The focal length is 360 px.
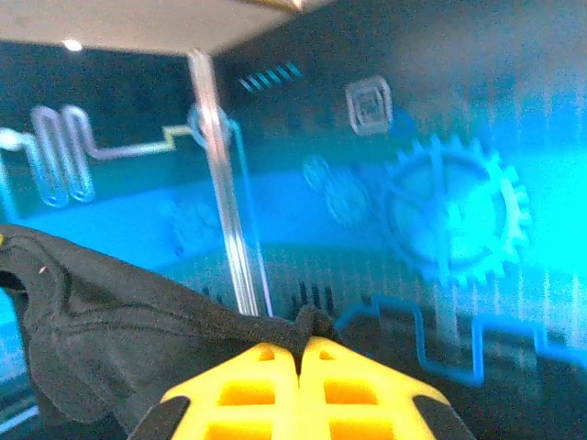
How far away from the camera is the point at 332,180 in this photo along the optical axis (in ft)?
2.674

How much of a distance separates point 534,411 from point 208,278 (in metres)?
0.809

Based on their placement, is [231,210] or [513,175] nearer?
[513,175]

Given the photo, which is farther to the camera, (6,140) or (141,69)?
(141,69)

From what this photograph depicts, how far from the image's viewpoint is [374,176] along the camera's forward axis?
0.744 metres

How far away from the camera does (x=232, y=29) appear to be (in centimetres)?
82.6

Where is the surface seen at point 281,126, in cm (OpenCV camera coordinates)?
(-3.3, -23.7, 87.1)

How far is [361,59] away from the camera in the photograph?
694 millimetres

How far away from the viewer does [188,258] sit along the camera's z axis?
0.985 meters

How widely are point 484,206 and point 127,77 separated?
2.684 ft

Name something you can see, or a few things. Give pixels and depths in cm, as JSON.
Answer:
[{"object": "metal frame post", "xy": [225, 183], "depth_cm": 103.6}]

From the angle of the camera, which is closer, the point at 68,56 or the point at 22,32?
the point at 22,32

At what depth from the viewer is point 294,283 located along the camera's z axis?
0.987 metres

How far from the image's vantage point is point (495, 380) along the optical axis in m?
0.682

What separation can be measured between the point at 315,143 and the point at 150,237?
0.473 m

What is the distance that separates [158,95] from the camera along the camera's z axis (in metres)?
0.897

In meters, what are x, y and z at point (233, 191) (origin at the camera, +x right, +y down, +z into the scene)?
(-0.179, -0.095, 1.048)

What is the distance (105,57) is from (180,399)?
3.058 feet
